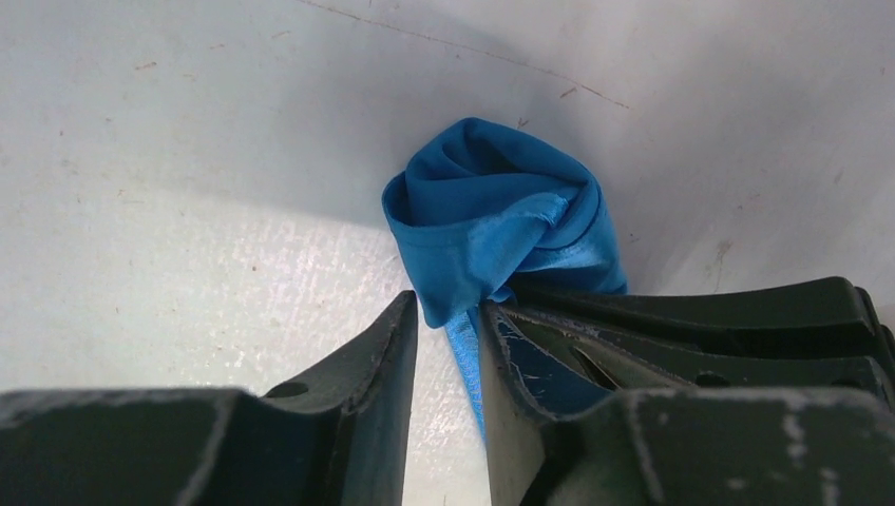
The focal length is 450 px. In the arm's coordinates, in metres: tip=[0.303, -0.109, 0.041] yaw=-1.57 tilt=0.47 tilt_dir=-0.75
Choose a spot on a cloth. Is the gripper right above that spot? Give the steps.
Cloth: pixel (495, 206)
Going straight down, the gripper lands at: (441, 302)
Gap right in the picture ≈ 0.020 m
Gap up in the picture ≈ 0.031 m
Picture right, in the arm's axes = (cos(yaw), sin(yaw)) = (cos(-1.57), sin(-1.57)) = (0.001, -1.000)
Picture up, in the arm's axes = (-sin(yaw), cos(yaw)) = (1.000, 0.001)
Move = gap right × picture right + gap up × picture up = 0.020 × (0.001, -1.000) + 0.031 × (1.000, 0.001) = (0.031, -0.020) m
New position = tip + move = (0.303, -0.109) + (0.031, -0.020) = (0.334, -0.129) m
Length of the move = √(0.031² + (-0.020)²) = 0.037 m
Lined up (within 0.02 m)? 0.037 ≥ 0.02, so no
